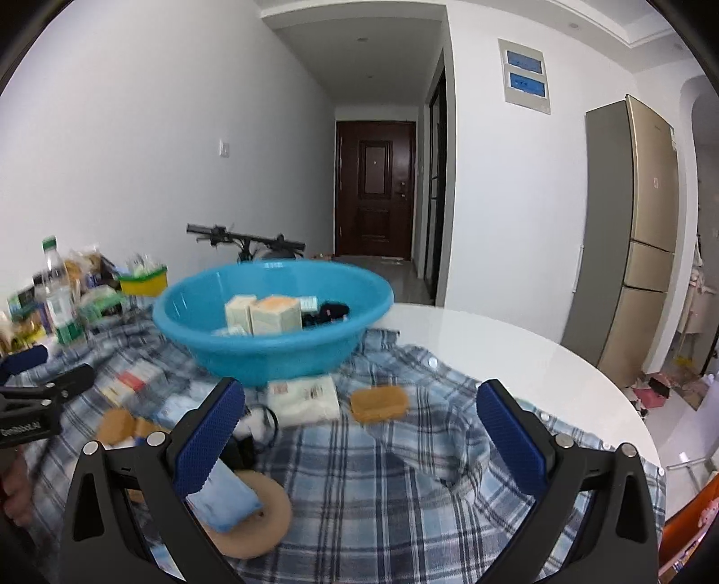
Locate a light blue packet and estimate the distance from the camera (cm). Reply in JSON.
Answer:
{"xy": [223, 499], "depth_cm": 13.2}

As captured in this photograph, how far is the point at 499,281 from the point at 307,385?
1.571m

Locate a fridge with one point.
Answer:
[629, 234]

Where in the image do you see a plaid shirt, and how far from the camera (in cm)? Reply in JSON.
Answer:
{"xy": [396, 489], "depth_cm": 18.7}

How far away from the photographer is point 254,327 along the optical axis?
41.2 cm

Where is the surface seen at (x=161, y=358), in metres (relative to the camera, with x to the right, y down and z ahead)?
(-0.304, 0.089, 0.341)

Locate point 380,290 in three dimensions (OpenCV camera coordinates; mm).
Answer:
(31, -13, 384)

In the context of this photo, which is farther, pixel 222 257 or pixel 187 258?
pixel 222 257

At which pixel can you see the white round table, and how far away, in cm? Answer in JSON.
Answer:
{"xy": [516, 346], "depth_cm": 42.4}

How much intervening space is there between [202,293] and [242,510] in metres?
0.379

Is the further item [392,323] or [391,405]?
[392,323]

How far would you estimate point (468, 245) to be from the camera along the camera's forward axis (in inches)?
58.85

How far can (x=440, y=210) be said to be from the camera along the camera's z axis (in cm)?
241.4

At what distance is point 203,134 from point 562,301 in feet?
7.699

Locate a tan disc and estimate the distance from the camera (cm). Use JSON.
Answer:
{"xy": [260, 526], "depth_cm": 13.8}

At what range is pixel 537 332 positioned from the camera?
1.614m

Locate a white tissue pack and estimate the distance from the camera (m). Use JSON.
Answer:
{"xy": [305, 399], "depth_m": 0.263}

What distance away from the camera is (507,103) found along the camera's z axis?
3.707ft

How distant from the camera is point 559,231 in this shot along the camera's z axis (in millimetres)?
1349

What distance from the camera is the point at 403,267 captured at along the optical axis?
3.848 meters

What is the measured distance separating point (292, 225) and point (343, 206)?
1.844 metres

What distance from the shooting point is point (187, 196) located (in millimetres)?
1023

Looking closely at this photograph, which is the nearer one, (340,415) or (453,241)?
(340,415)
